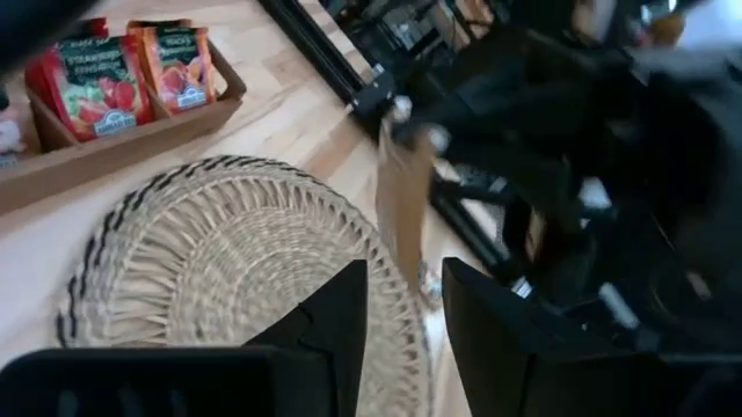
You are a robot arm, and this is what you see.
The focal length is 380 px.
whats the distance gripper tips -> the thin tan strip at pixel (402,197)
about 66 millimetres

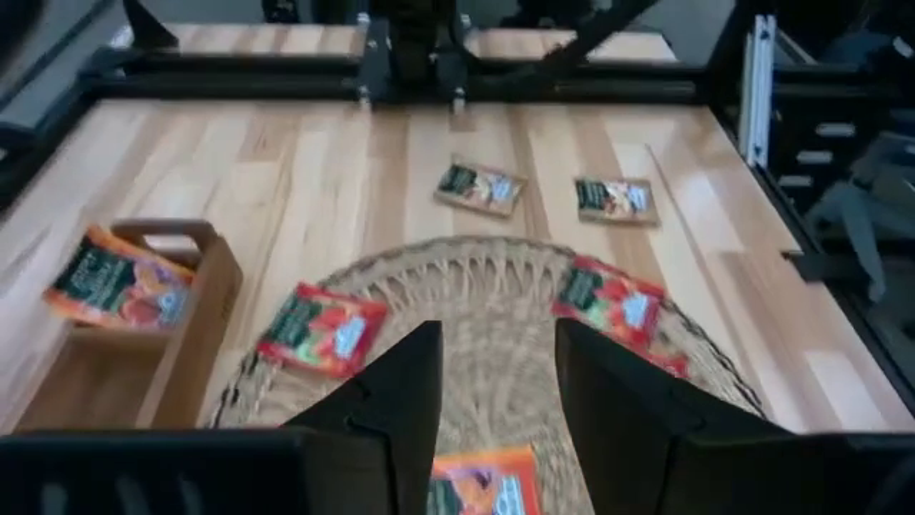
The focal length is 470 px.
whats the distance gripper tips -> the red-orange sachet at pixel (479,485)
about 209 millimetres

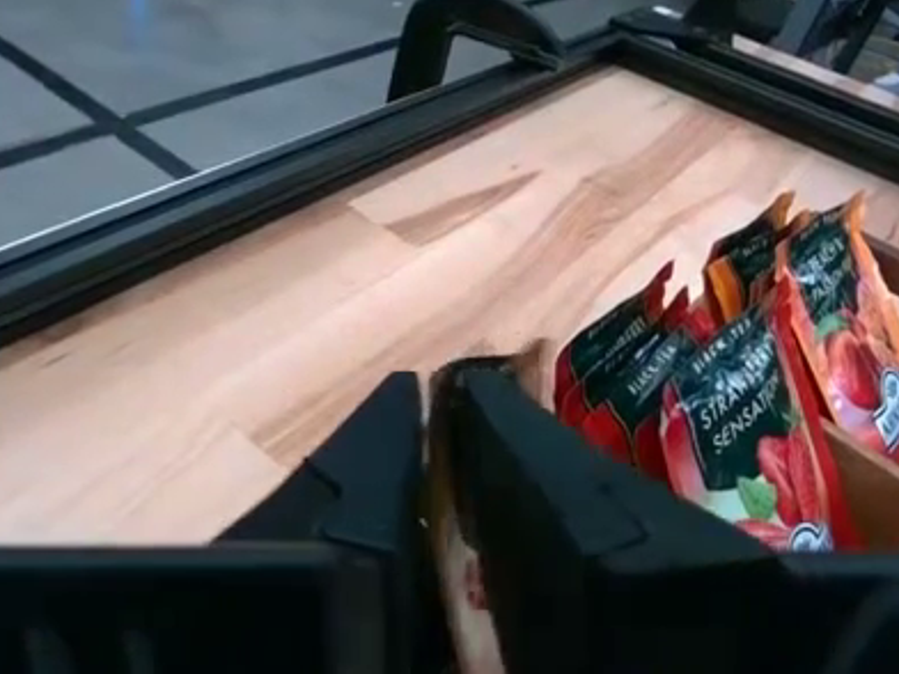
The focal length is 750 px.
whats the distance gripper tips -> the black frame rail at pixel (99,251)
about 164 millimetres

